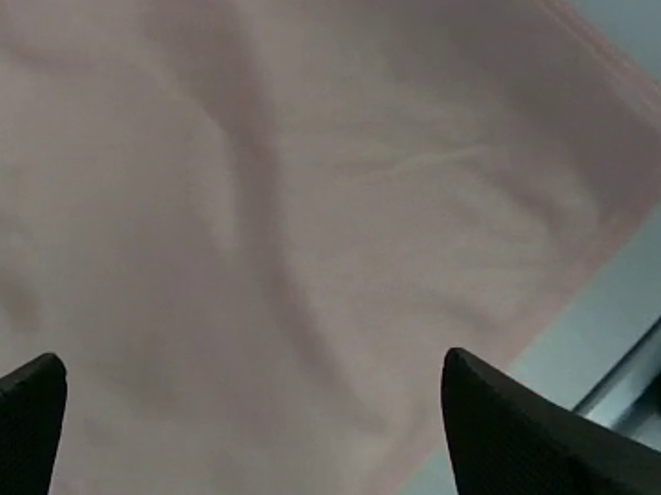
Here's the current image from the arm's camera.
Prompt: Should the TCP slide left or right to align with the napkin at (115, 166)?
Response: left

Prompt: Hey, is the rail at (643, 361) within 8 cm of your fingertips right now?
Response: no

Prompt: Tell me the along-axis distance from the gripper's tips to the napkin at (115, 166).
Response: 0.092 m

